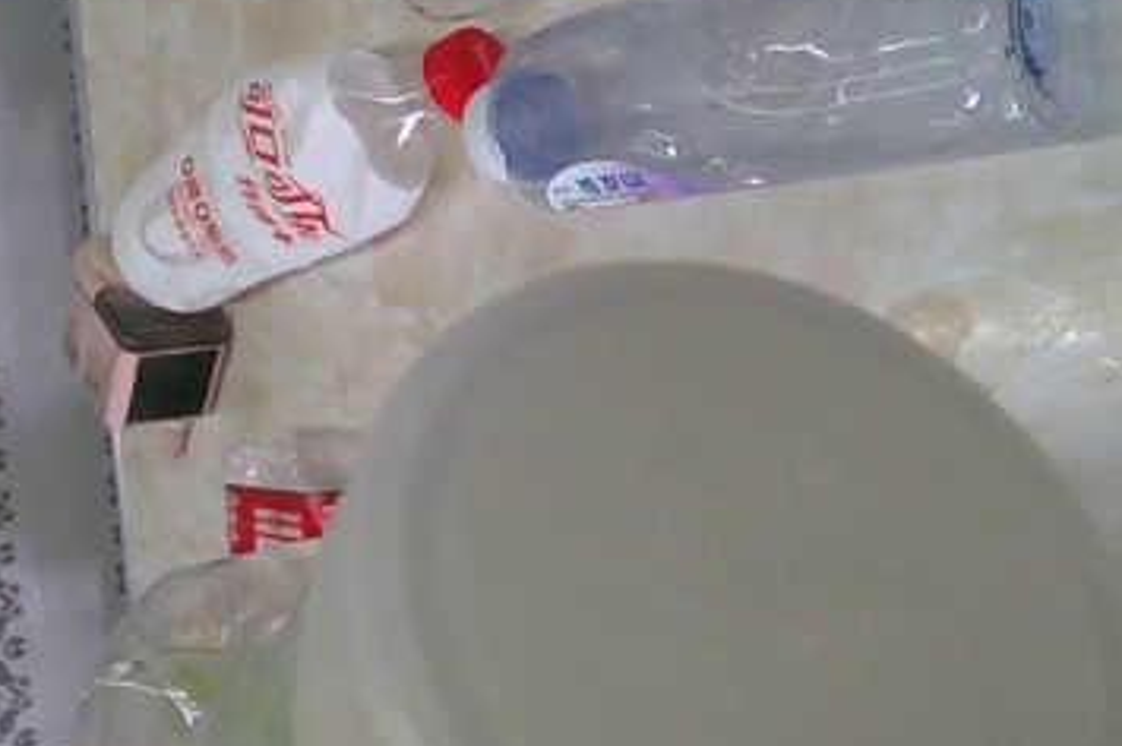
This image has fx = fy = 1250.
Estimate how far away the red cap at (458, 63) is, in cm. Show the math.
True span ≈ 2.8 cm
Endpoints: (433, 97), (483, 31)
Span in the image = √((483 − 433)² + (97 − 31)²) = 83 px
Depth = focal length × true span / span in the image = 1250 × 2.8 / 83 = 42.2 cm
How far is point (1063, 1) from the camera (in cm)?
25.2
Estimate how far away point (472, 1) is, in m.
0.402
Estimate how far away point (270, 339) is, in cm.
57.4
